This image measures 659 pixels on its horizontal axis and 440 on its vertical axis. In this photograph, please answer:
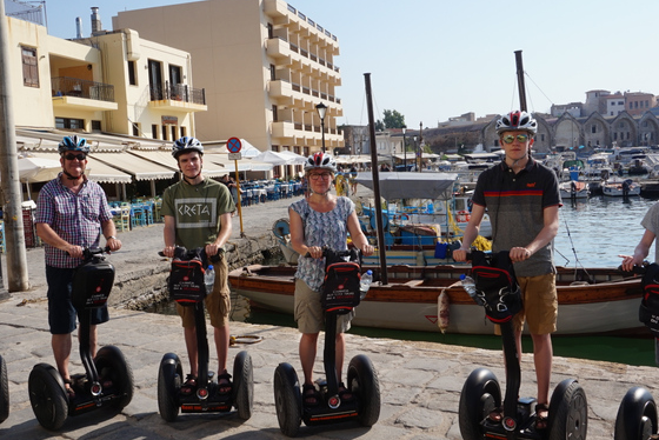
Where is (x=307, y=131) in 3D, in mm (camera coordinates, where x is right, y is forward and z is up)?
(-1665, 53644, 6928)

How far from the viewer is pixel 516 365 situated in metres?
3.94

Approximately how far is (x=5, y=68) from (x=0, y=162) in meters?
1.41

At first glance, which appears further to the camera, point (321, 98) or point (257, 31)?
point (321, 98)

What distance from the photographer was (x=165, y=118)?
1349 inches

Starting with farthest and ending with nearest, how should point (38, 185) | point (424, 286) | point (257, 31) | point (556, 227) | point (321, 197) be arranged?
point (257, 31), point (38, 185), point (424, 286), point (321, 197), point (556, 227)

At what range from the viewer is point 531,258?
3.96 m

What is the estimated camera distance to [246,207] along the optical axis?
1260 inches

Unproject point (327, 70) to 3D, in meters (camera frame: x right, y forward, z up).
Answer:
(-0.12, 58.75, 12.83)

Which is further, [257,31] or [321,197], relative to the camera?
[257,31]

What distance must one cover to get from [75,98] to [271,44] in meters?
20.6

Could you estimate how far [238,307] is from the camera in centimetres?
1653

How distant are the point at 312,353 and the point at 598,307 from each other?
8515 millimetres

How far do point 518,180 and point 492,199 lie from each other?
19 cm

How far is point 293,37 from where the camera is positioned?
168 ft

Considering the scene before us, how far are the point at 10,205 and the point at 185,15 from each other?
38325 mm

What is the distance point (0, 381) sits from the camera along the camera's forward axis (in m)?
5.06

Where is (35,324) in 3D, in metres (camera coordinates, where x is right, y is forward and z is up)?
(-3.62, 8.70, -1.29)

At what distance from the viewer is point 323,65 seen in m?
58.6

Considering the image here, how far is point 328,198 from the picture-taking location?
467 cm

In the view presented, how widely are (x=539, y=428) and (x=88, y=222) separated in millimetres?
3370

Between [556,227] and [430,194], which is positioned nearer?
[556,227]

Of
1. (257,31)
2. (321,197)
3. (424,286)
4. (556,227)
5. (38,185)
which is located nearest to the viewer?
(556,227)
